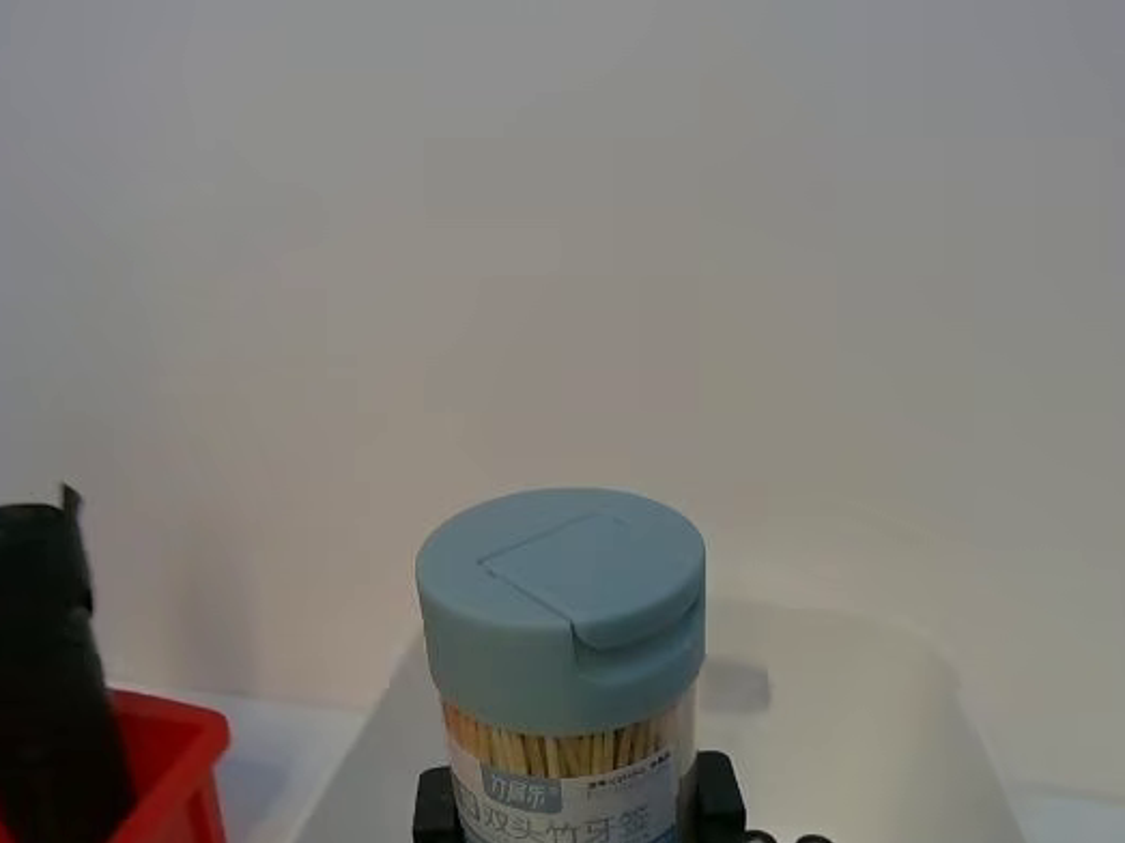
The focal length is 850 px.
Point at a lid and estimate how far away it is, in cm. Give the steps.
Location: (564, 592)
Endpoints: (422, 611), (702, 611)
Span in the image = 702 - 422 = 280 px
Actual span ≈ 4.2 cm
Depth = focal length × actual span / span in the image = 850 × 4.2 / 280 = 12.8 cm
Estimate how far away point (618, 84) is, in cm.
30.4
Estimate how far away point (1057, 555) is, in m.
0.360
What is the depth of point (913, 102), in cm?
29.0
